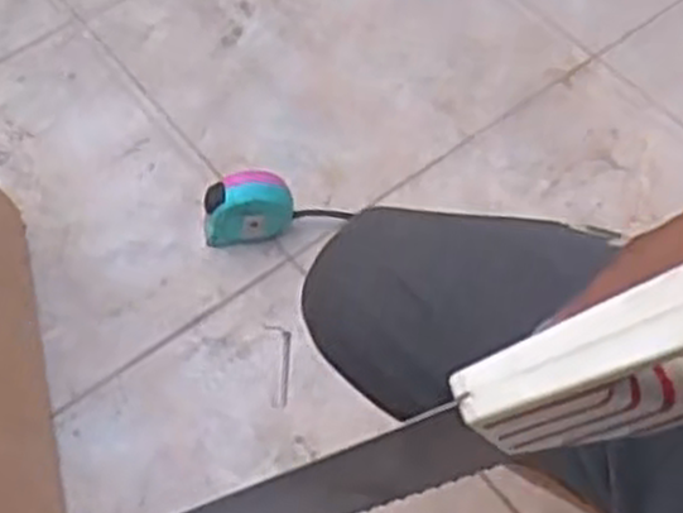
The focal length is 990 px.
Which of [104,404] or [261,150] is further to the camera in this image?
[261,150]

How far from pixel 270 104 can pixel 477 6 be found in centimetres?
26.7

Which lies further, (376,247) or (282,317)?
(282,317)

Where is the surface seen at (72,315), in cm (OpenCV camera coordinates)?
(-24.8, 5.5, 90.0)

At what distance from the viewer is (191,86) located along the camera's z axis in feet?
3.448

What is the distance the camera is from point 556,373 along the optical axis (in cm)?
33.3

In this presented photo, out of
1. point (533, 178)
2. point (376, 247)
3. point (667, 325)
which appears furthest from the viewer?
point (533, 178)

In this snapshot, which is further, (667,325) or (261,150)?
(261,150)

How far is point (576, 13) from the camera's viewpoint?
1103 millimetres

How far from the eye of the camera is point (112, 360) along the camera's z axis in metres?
0.883

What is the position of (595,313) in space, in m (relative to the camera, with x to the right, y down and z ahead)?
(0.082, 0.019, 0.335)

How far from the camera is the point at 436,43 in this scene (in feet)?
3.548

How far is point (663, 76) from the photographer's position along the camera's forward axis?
3.489 feet

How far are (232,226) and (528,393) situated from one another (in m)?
0.606

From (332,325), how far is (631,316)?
0.295 metres

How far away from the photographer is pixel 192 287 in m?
0.915

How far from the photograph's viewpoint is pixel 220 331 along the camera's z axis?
898 mm

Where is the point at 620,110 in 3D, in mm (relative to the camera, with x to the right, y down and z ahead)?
(282, -149, 1032)

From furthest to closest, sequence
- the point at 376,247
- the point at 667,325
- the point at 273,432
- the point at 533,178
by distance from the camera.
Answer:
the point at 533,178, the point at 273,432, the point at 376,247, the point at 667,325

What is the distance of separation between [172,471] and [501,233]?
1.217 ft

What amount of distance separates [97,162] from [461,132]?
1.223ft

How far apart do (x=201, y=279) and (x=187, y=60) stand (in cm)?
28.1

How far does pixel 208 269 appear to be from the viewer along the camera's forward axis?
3.039 ft
